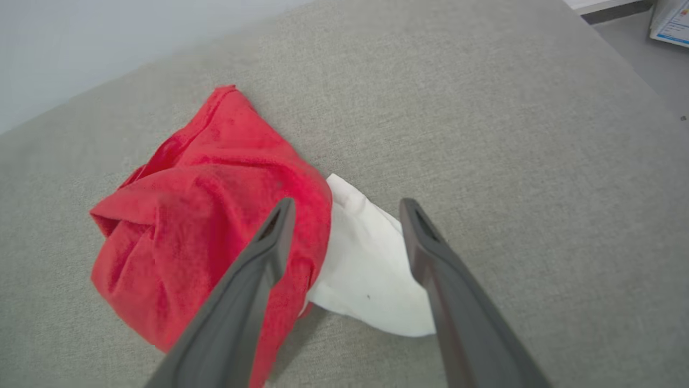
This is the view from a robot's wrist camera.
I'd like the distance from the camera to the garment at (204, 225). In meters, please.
0.142m from the camera.
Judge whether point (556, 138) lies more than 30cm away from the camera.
no
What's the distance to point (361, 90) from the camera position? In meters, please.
The camera is 0.239m from point (361, 90).
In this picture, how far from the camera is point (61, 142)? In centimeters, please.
It's roughly 32.2cm from the lens.
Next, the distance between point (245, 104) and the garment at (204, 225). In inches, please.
I'd say 5.6in.
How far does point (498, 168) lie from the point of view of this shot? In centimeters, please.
I'd say 18.6cm.
